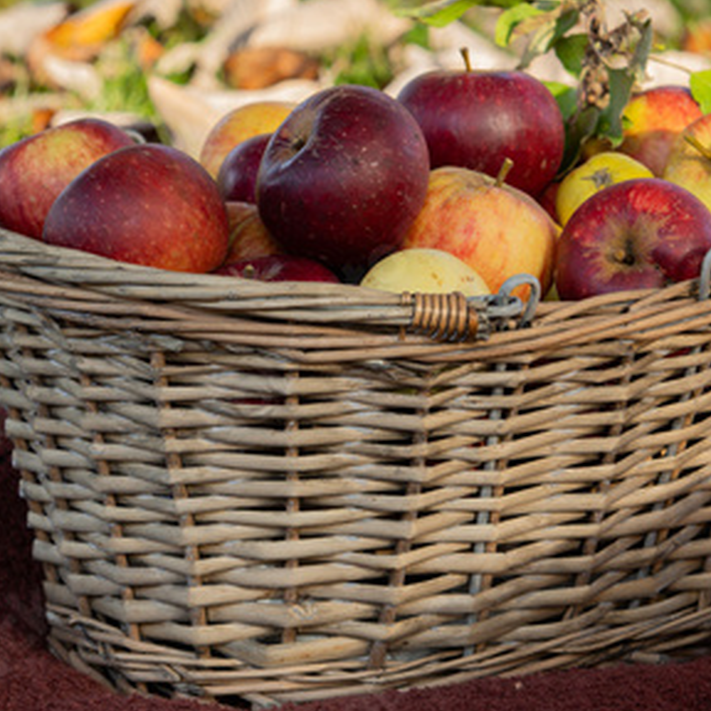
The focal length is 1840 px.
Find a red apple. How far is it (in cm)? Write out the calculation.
Pixel: (344, 178)
Edge pixels: (312, 257), (378, 92)
Span in pixels = √((378 − 312)² + (257 − 92)²) = 178 px
Real span ≈ 7.8 cm
Distance = focal length × real span / span in pixels = 1840 × 7.8 / 178 = 80.6 cm
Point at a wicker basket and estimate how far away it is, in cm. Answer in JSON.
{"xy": [408, 460], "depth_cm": 75.4}
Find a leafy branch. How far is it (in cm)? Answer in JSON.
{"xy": [566, 40], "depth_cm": 96.0}
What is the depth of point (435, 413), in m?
0.745
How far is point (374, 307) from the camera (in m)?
0.717
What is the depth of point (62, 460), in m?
0.790
